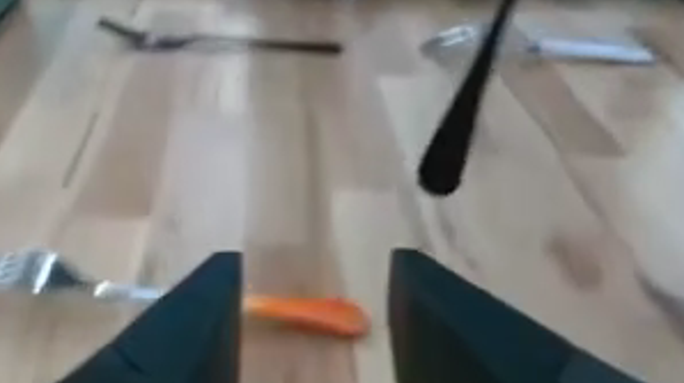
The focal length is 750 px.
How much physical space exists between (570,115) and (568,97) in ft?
0.093

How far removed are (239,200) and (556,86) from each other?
26.3cm

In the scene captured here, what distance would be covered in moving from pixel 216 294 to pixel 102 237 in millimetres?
268

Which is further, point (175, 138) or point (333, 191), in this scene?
point (175, 138)

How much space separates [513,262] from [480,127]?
13.2 centimetres

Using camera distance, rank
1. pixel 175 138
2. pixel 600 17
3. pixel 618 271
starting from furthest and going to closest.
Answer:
pixel 600 17 → pixel 175 138 → pixel 618 271

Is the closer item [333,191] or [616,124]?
[333,191]

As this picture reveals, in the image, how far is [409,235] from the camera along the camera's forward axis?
14.30 inches

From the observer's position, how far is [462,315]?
8.5cm

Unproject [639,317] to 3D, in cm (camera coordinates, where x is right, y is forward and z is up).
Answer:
(12.3, 33.0, -5.3)

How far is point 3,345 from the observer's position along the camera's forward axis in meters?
0.274

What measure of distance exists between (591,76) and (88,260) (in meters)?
0.381

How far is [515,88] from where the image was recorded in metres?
0.518

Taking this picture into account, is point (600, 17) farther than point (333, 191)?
Yes

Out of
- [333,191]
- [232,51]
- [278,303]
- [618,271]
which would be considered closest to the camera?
[278,303]

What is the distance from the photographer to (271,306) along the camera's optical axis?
0.989ft

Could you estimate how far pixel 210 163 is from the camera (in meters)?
0.398

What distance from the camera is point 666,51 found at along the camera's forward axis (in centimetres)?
60.3

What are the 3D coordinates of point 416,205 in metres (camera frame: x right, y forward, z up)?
(0.037, 0.385, -0.007)

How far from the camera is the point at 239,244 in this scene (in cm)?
34.2

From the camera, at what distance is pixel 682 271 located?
0.360 m

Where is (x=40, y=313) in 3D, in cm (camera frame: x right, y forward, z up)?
(-12.2, 29.0, -4.9)

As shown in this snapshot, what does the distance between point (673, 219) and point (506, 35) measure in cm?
24.7
